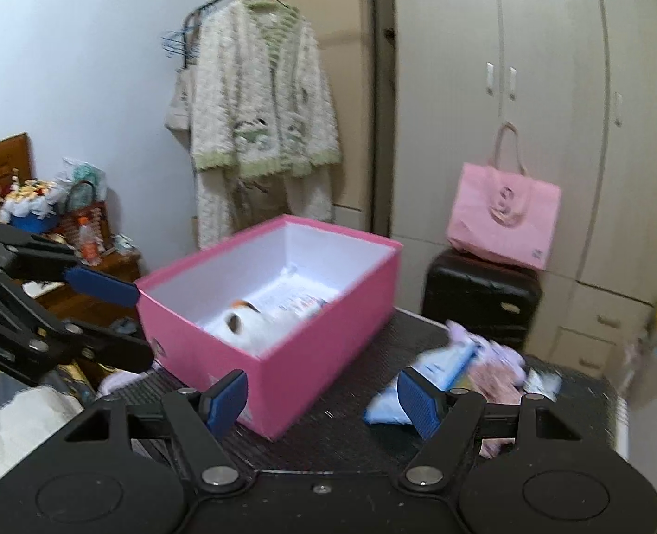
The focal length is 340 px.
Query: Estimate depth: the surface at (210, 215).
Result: 110.9 centimeters.
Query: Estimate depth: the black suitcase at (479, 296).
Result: 93.2 centimeters.
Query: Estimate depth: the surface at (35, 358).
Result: 9.9 centimeters.
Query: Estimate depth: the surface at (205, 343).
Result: 28.3 centimeters.
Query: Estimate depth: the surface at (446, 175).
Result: 107.5 centimeters.
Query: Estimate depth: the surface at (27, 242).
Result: 16.3 centimeters.
